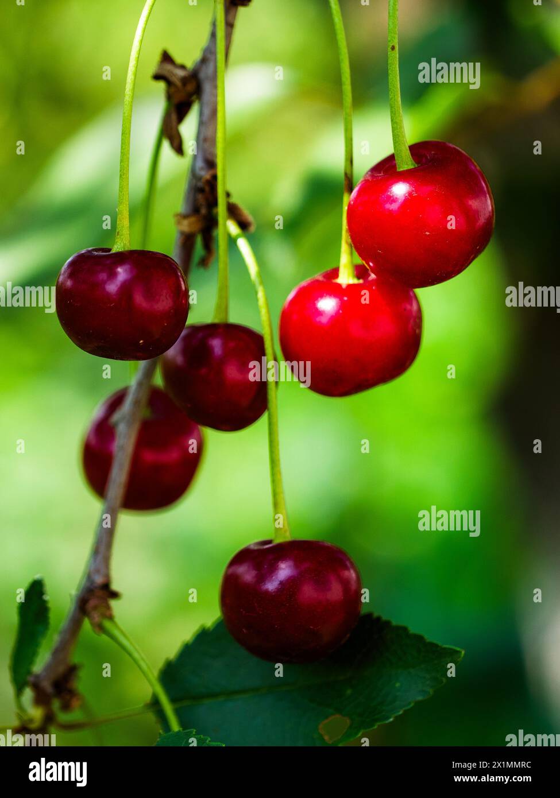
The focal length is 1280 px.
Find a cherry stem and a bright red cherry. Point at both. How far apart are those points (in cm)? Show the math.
Cherry stem: pixel (270, 386), depth ≈ 18.5 cm
Bright red cherry: pixel (423, 215), depth ≈ 16.9 cm
Difference in the image plane ≈ 3.0 cm
Depth difference = 18.5 − 16.9 = 1.6 cm
Distance = √(difference in the image plane² + depth difference²) = √(3.0² + 1.6²) = 3.4 cm
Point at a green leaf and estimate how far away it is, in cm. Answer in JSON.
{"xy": [304, 689], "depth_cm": 20.4}
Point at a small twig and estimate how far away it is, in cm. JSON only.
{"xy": [103, 541], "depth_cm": 20.5}
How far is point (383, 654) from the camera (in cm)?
19.5
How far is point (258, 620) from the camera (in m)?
0.181
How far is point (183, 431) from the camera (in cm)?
23.3
